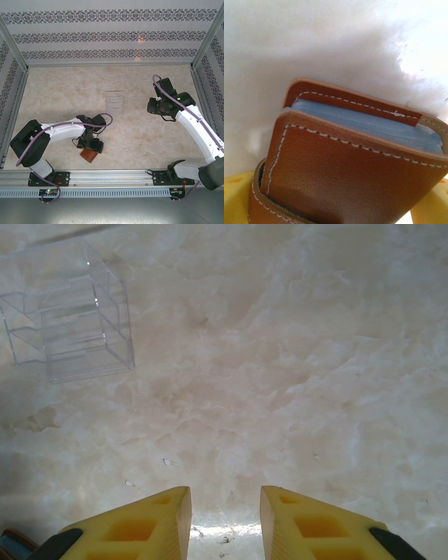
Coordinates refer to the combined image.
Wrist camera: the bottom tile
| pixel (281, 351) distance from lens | 28 cm |
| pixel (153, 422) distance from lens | 30 cm |
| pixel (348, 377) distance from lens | 27 cm |
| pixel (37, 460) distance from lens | 32 cm |
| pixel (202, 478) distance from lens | 29 cm |
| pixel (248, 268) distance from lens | 28 cm |
